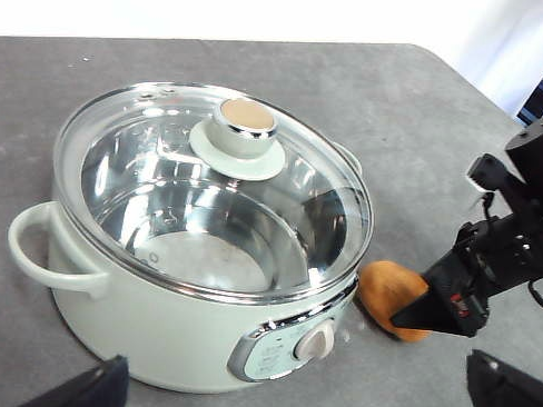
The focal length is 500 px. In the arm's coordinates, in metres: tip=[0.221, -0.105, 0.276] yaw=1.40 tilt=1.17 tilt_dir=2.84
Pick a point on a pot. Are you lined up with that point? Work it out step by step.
Pot: at (196, 238)
Going straight down, the gripper lands: below the picture
Error right in the picture ≈ -0.033 m
Error up in the picture ≈ 0.301 m
Picture right, in the arm's axes = (cos(yaw), sin(yaw)) = (cos(1.40), sin(1.40)) = (0.170, 0.985)
Picture up, in the arm's axes = (-sin(yaw), cos(yaw)) = (-0.985, 0.170)
Move = error right × picture right + error up × picture up = -0.033 × (0.170, 0.985) + 0.301 × (-0.985, 0.170) = (-0.302, 0.019) m
Goal = tip + move = (0.221, -0.105) + (-0.302, 0.019) = (-0.081, -0.086) m
Length of the move = √((-0.302)² + 0.019²) = 0.303 m
Lined up (within 0.02 m)? 0.303 ≥ 0.02, so no
